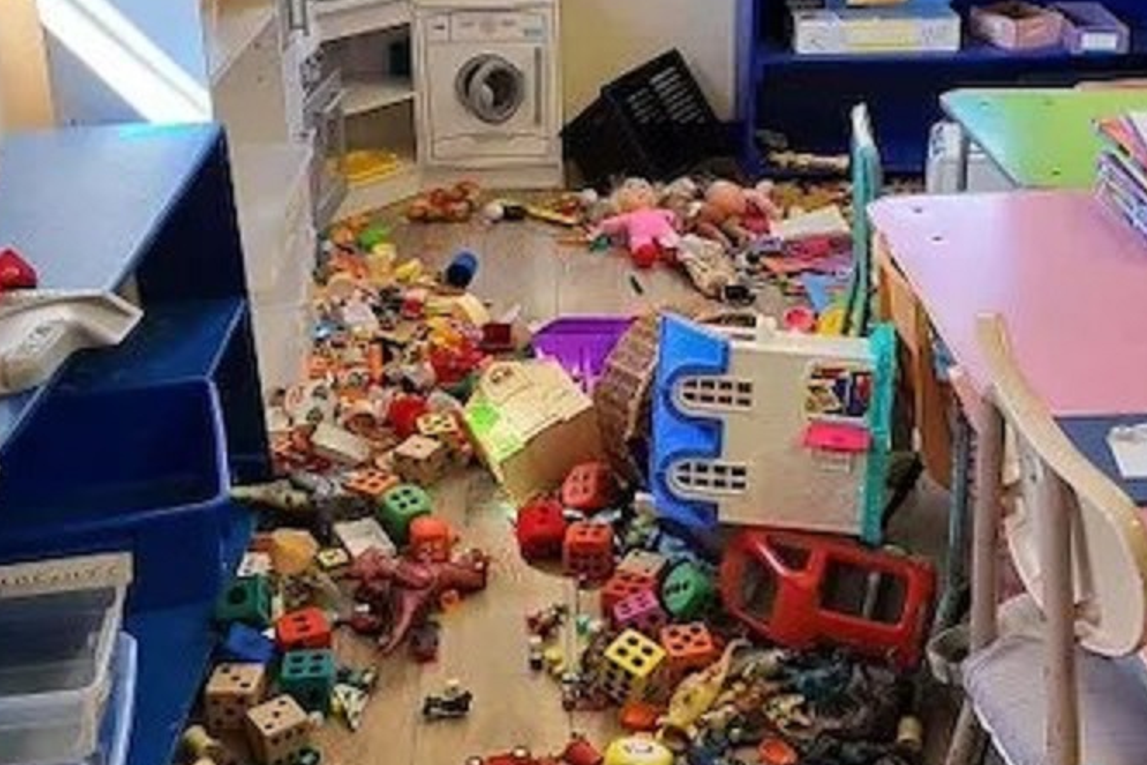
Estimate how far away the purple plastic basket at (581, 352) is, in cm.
351.2
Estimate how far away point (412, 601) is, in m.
2.689
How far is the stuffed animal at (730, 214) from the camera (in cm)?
428.1
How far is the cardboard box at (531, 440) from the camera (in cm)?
299.2
